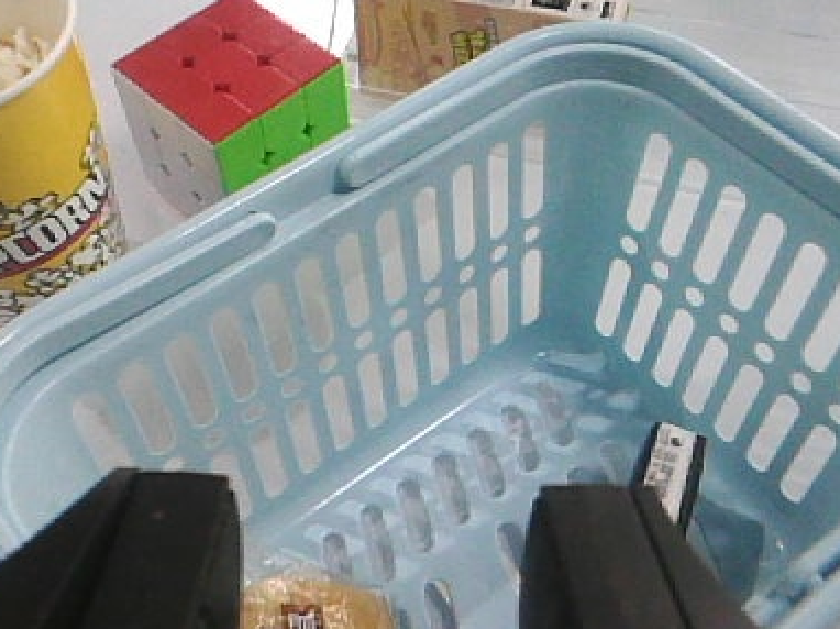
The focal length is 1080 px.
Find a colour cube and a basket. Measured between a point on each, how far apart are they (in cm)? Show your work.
Colour cube: at (229, 93), depth ≈ 55.3 cm
Basket: at (592, 240), depth ≈ 49.6 cm
Difference in the image plane ≈ 19.2 cm
Depth difference = 55.3 - 49.6 = 5.7 cm
Total distance = sqrt(difference in the image plane^2 + depth difference^2) = sqrt(19.2^2 + 5.7^2) = 20.0 cm
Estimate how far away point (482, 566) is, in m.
0.48
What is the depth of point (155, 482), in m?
0.11
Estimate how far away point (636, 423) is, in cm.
52.5
